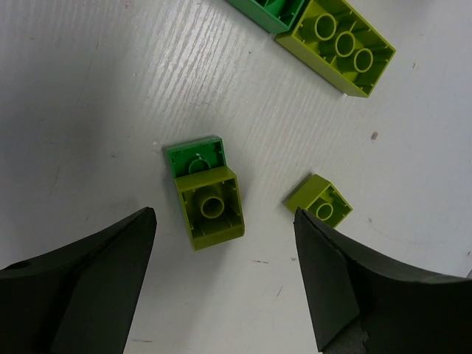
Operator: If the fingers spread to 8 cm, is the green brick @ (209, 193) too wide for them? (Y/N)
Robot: N.
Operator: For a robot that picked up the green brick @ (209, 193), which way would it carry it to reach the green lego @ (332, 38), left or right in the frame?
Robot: Right.
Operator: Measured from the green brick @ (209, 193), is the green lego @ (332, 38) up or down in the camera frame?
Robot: Up.
